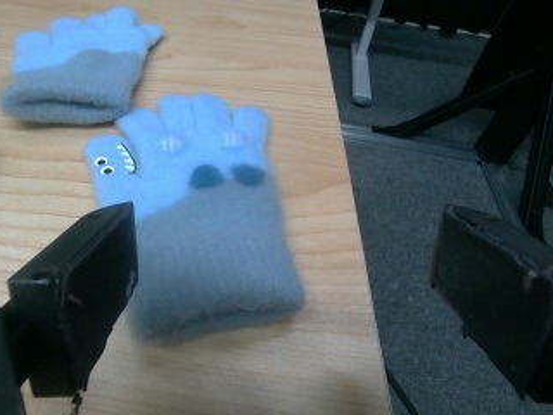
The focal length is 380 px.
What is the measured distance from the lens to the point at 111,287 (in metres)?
0.077

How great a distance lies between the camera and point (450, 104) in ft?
3.793

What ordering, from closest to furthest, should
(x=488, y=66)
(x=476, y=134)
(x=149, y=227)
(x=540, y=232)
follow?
(x=149, y=227)
(x=540, y=232)
(x=488, y=66)
(x=476, y=134)

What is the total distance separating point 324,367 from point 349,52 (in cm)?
174.0

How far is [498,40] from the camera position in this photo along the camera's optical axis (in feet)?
3.836

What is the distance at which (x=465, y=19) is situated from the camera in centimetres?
185.5

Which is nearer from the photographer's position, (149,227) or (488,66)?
(149,227)

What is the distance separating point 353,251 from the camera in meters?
0.153

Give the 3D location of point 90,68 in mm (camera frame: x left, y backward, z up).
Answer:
(99, -191, 74)

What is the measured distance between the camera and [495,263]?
74mm

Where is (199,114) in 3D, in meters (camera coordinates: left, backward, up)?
(0.038, -0.183, 0.046)

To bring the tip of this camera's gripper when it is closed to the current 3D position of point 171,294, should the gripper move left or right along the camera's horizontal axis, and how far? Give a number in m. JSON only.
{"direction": "left", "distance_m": 0.030}

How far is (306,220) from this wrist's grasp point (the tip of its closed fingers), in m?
0.049

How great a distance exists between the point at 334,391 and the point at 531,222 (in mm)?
1138

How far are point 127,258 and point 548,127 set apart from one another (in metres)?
1.181

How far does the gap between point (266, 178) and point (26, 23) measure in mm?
222

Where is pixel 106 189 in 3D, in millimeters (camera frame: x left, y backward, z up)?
(68, -144, 7)

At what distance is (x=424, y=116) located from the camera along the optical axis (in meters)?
1.209

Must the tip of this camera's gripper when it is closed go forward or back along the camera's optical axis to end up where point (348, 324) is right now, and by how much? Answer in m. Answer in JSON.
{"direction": "forward", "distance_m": 0.018}

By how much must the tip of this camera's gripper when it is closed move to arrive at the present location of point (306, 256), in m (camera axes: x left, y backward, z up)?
(-0.012, -0.034, -0.013)

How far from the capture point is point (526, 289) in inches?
2.65

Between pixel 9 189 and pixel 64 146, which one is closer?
pixel 9 189

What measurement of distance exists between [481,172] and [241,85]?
120.1cm

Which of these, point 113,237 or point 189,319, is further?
point 189,319

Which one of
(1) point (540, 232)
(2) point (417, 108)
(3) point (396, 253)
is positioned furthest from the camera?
(2) point (417, 108)

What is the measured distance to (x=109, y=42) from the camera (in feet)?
0.714

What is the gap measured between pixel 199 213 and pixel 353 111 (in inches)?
50.77
